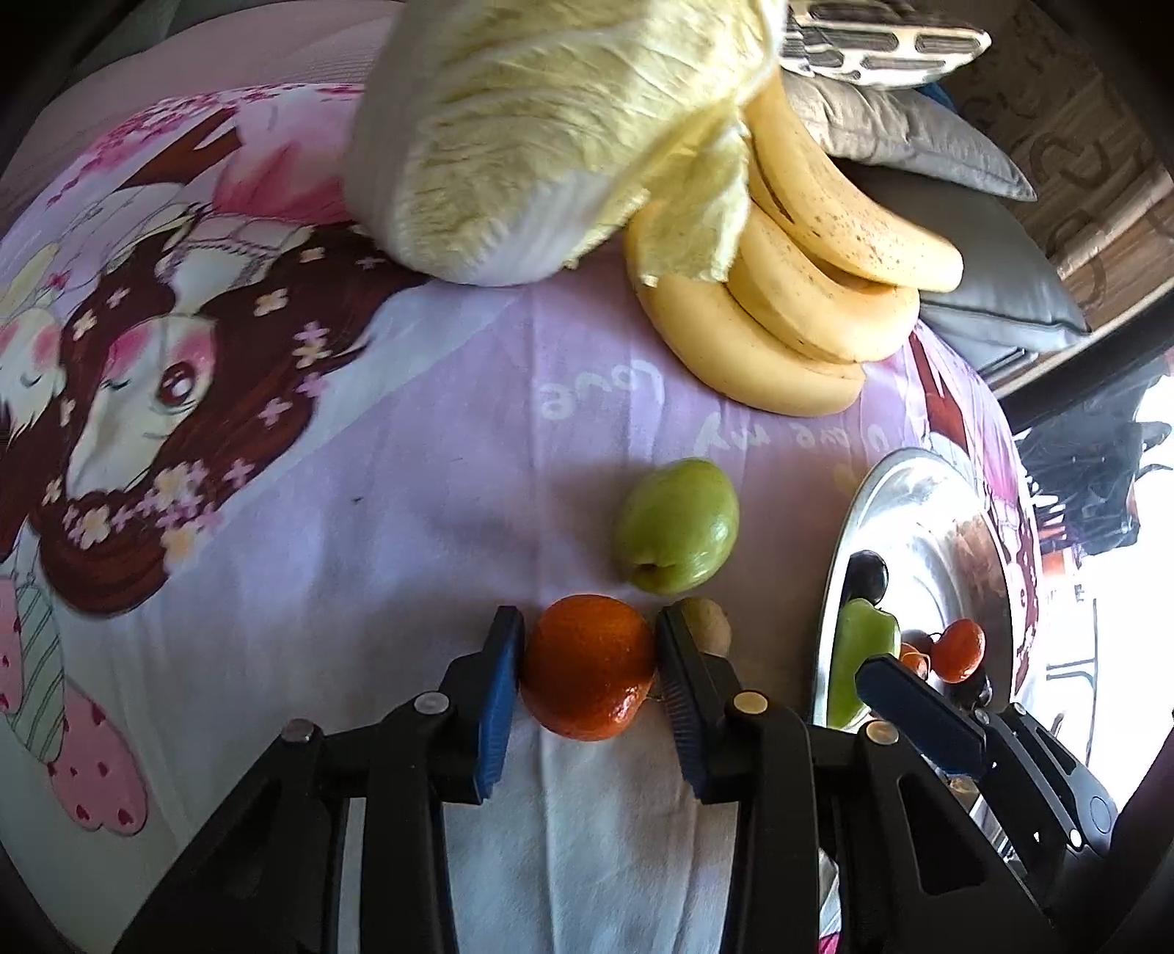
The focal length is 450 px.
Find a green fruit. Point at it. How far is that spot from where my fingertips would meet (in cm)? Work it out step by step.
Where the fingertips would meet: at (584, 622), depth ≈ 13.1 cm
Green fruit: at (679, 521), depth ≈ 12.7 cm
Ahead = object depth − fingertip depth = 12.7 − 13.1 = -0.4 cm
Right of the fingertips ≈ 2.7 cm
Down from the fingertips ≈ -3.0 cm
Total distance = √(ahead² + right² + down²) = √((-0.4)² + 2.7² + (-3.0)²) = 4.1 cm
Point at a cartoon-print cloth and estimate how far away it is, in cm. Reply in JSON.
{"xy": [283, 465], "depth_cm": 11.9}
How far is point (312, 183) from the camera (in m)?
0.150
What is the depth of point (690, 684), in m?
0.084
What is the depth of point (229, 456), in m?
0.112
